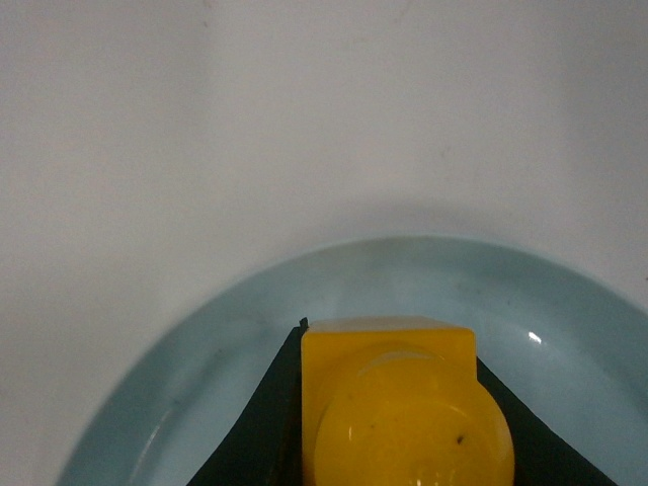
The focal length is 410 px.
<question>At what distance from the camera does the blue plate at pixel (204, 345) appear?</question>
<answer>~11.3 cm</answer>
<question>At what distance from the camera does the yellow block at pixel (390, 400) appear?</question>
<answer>~6.0 cm</answer>
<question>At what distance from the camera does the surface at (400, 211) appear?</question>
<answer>~12.8 cm</answer>
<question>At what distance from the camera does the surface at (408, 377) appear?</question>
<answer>~6.2 cm</answer>
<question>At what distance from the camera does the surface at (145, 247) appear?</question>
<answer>~12.9 cm</answer>
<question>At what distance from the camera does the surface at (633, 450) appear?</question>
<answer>~11.3 cm</answer>
